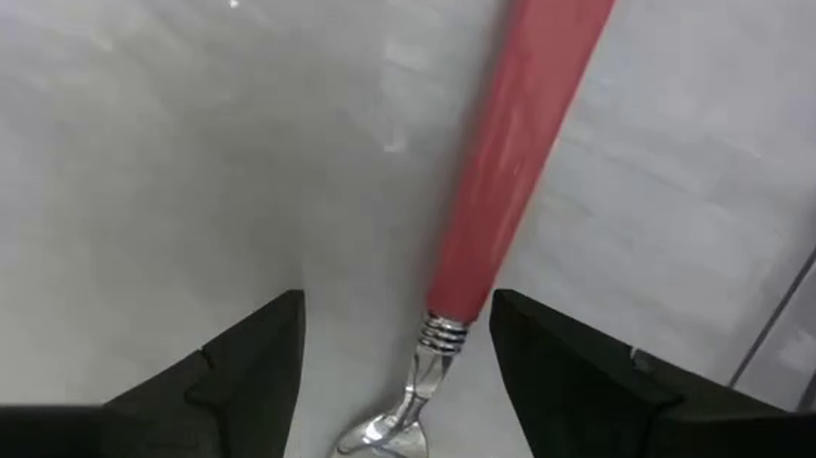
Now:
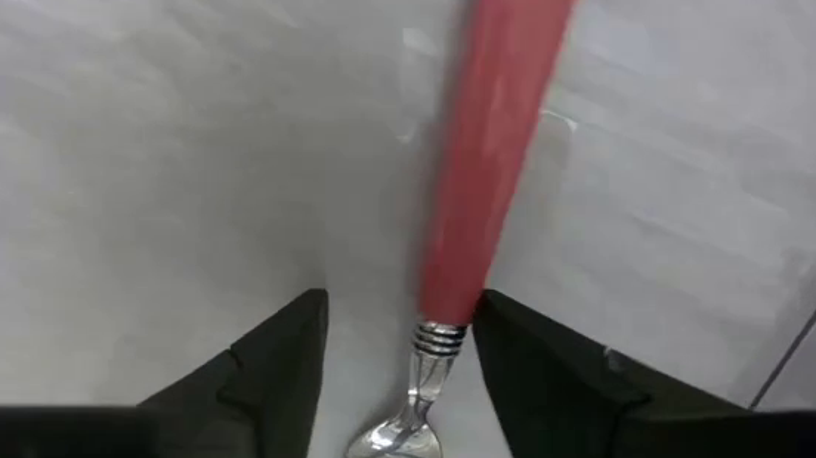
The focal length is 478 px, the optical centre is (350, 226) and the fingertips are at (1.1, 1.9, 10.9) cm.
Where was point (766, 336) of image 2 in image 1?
[727, 338]
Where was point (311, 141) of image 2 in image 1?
[295, 147]
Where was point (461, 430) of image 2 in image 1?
[449, 430]
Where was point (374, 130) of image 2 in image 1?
[358, 139]
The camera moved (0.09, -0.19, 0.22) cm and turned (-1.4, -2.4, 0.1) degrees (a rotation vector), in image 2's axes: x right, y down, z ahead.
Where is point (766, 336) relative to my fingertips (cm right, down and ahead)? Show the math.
Match in image 1: (727, 338)
Lens distortion: small
With the camera's turn undone = (727, 338) rotated by (1.4, 2.4, -0.1) degrees = (759, 329)
Shift in x = 759 − 766 = -7 px, too small to triangulate
Depth ≈ 11.7 cm
Right of the camera = (x − centre x) × depth / focal length = (766 − 350) × 11.7 / 478 = 10.2 cm
Down from the camera = (y − centre y) × depth / focal length = (336 − 226) × 11.7 / 478 = 2.7 cm
From the fingertips = (right, down, depth) − fingertips = (10.2, 2.7, 11.7) − (1.1, 1.9, 10.9) = (9.1, 0.8, 0.8) cm
Would closing now pinch that exact spot? no
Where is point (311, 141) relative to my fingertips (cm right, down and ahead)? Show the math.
Match in image 1: (295, 147)
Lens distortion: small
With the camera's turn undone = (295, 147) rotated by (1.4, 2.4, -0.1) degrees = (315, 135)
Shift in y = 135 − 141 = -6 px, too small to triangulate
Depth ≈ 9.0 cm
Right of the camera = (x − centre x) × depth / focal length = (311 − 350) × 9.0 / 478 = -0.7 cm
Down from the camera = (y − centre y) × depth / focal length = (141 − 226) × 9.0 / 478 = -1.6 cm
From the fingertips = (right, down, depth) − fingertips = (-0.7, -1.6, 9.0) − (1.1, 1.9, 10.9) = (-1.8, -3.5, -1.9) cm
Would closing now pinch that exact spot? no
